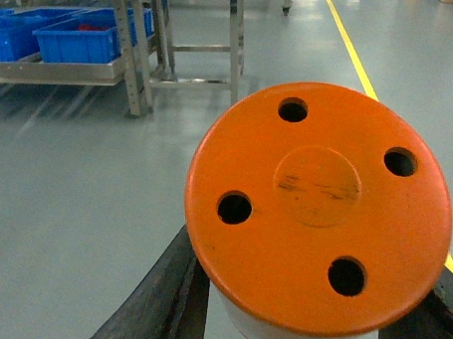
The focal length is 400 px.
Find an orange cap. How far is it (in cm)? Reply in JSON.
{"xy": [320, 204], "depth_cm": 6.5}
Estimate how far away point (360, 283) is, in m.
0.07
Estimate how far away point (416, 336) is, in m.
0.07
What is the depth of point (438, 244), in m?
0.06
